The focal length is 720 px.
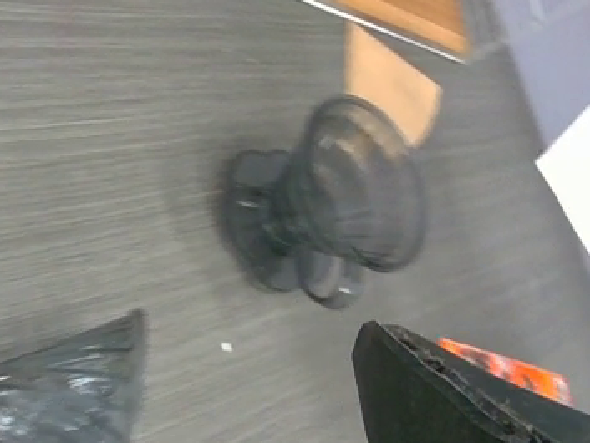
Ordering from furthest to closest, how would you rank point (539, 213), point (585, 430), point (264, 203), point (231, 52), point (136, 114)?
1. point (539, 213)
2. point (231, 52)
3. point (264, 203)
4. point (136, 114)
5. point (585, 430)

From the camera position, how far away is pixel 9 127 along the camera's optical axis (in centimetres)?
35.3

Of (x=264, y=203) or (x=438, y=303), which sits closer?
(x=264, y=203)

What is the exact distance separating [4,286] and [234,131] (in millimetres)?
199

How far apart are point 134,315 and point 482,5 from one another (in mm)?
635

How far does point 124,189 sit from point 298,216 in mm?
98

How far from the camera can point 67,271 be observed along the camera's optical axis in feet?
1.16

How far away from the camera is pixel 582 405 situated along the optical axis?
28.09 inches

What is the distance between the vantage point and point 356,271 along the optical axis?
406mm

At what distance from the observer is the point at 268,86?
51.3cm

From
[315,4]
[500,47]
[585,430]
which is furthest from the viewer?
[500,47]

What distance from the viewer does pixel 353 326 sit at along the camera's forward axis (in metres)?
0.51

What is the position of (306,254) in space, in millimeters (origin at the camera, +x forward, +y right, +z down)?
(424, 5, 19)

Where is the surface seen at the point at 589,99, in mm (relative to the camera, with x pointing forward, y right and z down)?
(816, 299, -126)

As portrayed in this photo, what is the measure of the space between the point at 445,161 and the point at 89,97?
1.175ft

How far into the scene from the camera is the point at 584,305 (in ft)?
2.54

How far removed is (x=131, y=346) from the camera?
0.908 ft

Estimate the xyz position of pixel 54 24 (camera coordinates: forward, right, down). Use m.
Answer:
(0.393, -0.135, -0.111)

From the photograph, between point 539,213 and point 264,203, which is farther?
point 539,213

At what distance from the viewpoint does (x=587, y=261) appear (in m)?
0.81

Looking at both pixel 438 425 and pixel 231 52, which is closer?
pixel 438 425

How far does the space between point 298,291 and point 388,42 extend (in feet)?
0.90

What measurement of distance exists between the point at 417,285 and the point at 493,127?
240mm
